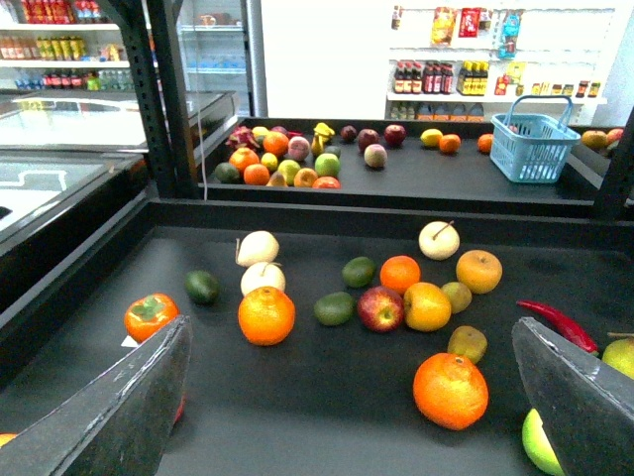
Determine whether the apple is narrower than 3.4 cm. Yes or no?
no

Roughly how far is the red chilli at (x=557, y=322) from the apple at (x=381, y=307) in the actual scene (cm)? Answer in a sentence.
The distance from the red chilli to the apple is 32.7 cm.

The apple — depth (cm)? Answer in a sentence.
The apple has a depth from the camera of 66.5 cm.

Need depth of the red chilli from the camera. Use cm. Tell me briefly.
The depth of the red chilli is 70.4 cm.

